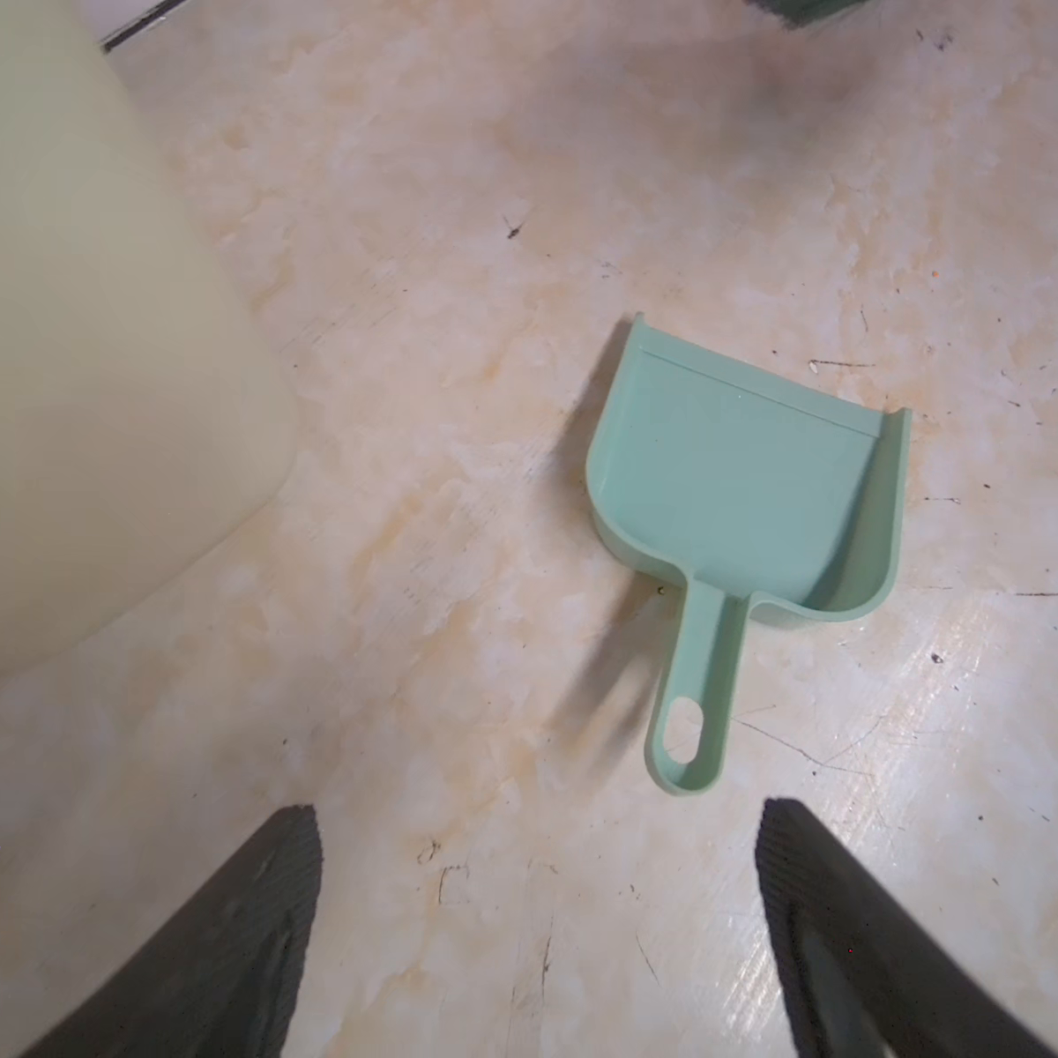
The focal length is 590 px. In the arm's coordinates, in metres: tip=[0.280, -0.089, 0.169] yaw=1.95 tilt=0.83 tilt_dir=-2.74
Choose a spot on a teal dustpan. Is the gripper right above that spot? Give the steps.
Teal dustpan: pixel (743, 475)
Spot straight below the gripper: (536, 786)
Gap right in the picture ≈ 0.104 m
Gap up in the picture ≈ 0.131 m
Picture right, in the arm's axes = (cos(yaw), sin(yaw)) = (cos(1.95), sin(1.95)) = (-0.370, 0.929)
Picture up, in the arm's axes = (-sin(yaw), cos(yaw)) = (-0.929, -0.370)
Move = gap right × picture right + gap up × picture up = 0.104 × (-0.370, 0.929) + 0.131 × (-0.929, -0.370) = (-0.160, 0.048) m
New position = tip + move = (0.280, -0.089) + (-0.160, 0.048) = (0.120, -0.041) m
Length of the move = √((-0.160)² + 0.048²) = 0.167 m
Lined up (within 0.02 m)? 0.167 ≥ 0.02, so no
